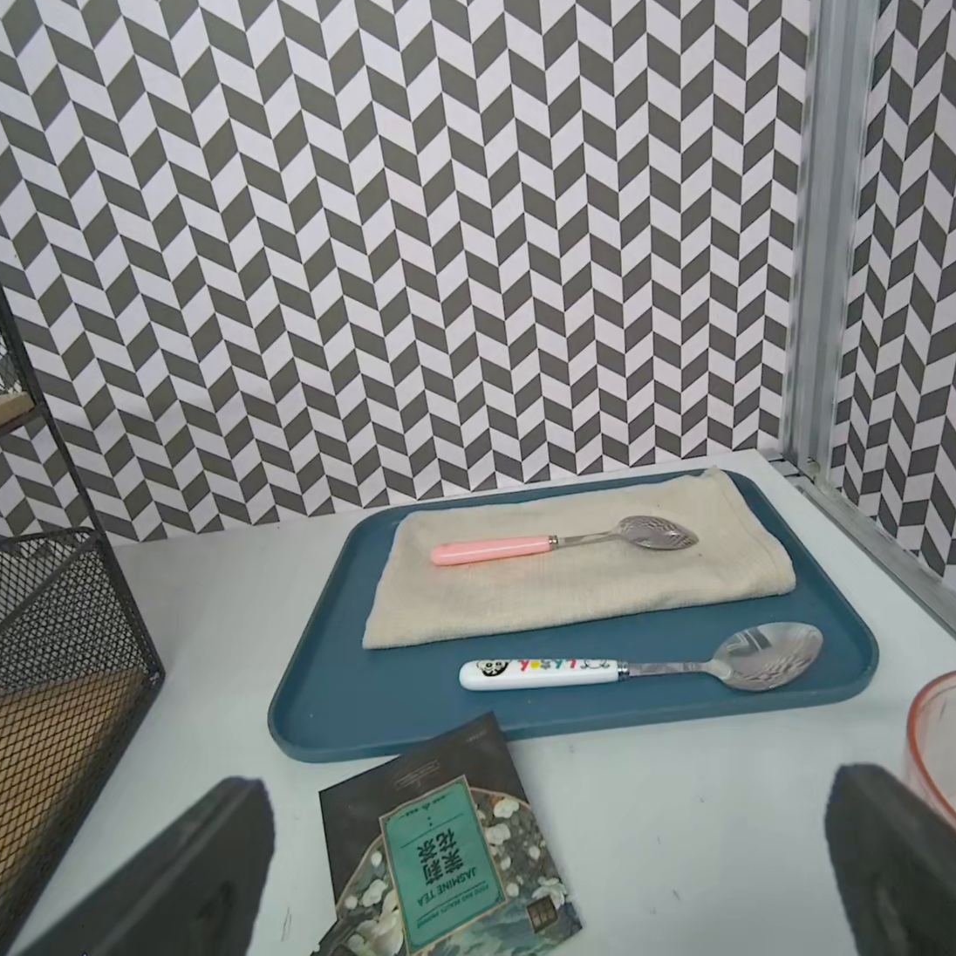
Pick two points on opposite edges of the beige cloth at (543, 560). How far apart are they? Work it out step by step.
Actual span ≈ 26.6 cm
Endpoints: (379, 584), (763, 528)
Span in pixels = √((763 − 379)² + (584 − 528)²) = 388 px
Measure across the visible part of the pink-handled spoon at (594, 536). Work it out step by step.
Actual span ≈ 18.2 cm
Endpoints: (434, 548), (689, 530)
Span in pixels = √((689 − 434)² + (548 − 530)²) = 256 px
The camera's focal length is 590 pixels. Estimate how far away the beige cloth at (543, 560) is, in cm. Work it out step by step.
Depth = focal length × actual span / span in pixels = 590 × 26.6 / 388 = 40.4 cm
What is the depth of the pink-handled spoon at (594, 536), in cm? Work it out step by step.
Depth = focal length × actual span / span in pixels = 590 × 18.2 / 256 = 41.9 cm
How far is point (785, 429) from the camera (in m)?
0.56
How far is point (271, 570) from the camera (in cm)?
47.9
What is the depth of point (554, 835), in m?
0.24
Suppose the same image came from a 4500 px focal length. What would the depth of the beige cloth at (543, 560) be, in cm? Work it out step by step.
Depth = focal length × actual span / span in pixels = 4500 × 26.6 / 388 = 308.5 cm
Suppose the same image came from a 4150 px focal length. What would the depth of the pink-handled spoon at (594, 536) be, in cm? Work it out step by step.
Depth = focal length × actual span / span in pixels = 4150 × 18.2 / 256 = 295.0 cm
